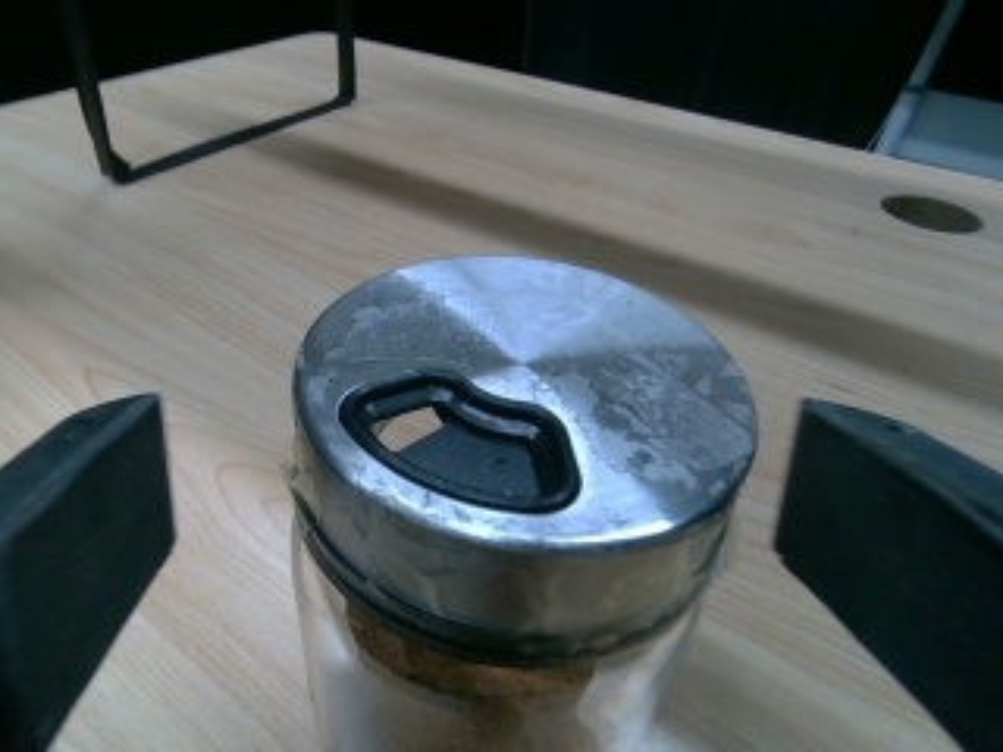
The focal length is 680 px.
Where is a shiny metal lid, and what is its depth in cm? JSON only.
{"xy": [521, 534], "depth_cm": 6.3}
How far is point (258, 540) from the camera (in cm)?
19.2
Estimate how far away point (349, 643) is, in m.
0.084
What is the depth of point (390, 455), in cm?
7.0
